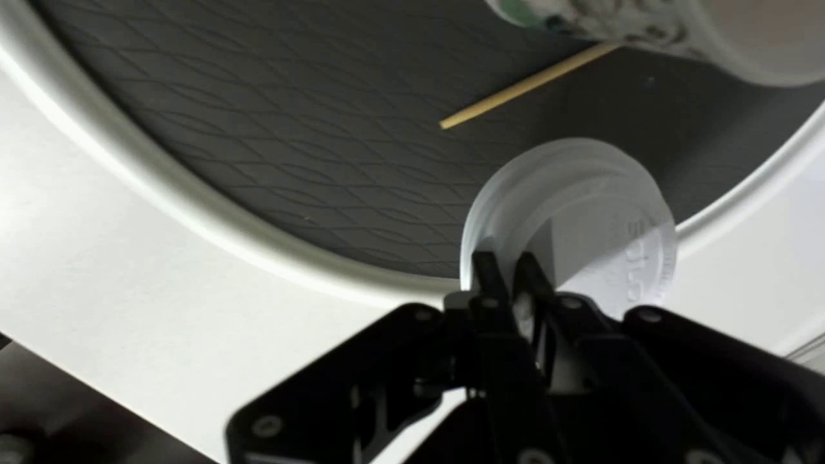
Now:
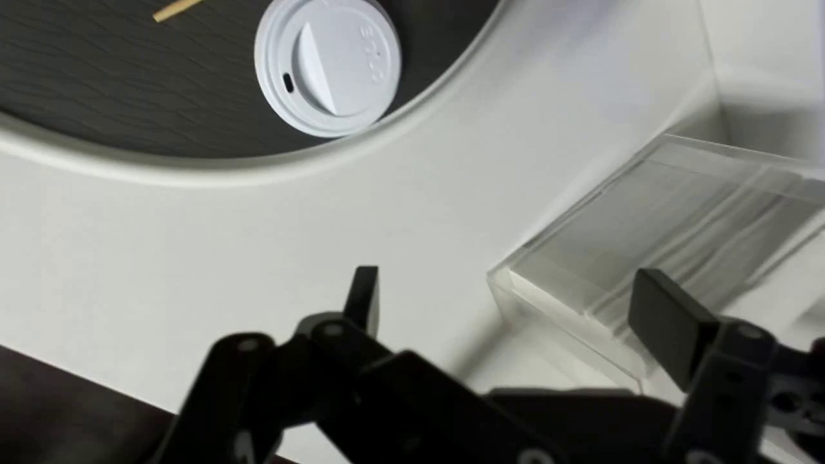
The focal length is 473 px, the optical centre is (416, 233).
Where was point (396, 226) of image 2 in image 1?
hidden
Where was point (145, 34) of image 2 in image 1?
[426, 140]
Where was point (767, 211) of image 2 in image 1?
out of view
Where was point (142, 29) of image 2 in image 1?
[423, 134]
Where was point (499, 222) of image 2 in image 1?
hidden
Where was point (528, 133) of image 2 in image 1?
[782, 258]
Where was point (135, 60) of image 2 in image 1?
[404, 170]
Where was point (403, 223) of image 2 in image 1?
hidden
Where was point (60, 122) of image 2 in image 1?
[314, 232]
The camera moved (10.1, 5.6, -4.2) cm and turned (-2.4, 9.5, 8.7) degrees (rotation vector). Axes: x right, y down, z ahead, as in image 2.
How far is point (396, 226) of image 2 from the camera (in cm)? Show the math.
Same point in image 1: hidden, so can't triangulate
Estimated depth ≈ 38.8 cm
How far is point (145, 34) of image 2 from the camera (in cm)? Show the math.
Same point in image 1: (426, 140)
Lens distortion: small
Without the rotation = (426, 140) rotated by (2.4, -9.5, -8.7) degrees = (331, 124)
Disparity in x = 331 - 145 = 186 px
Pixels from centre = 331 - 416 = -85 px
Depth = (focal length × move right - pixels from centre × move ahead) / disparity = (473 × 10.1 - (-85) × (-4.2)) / 186 = (4777.3 - 357) / 186 = 4420.3 / 186 = 23.8 cm
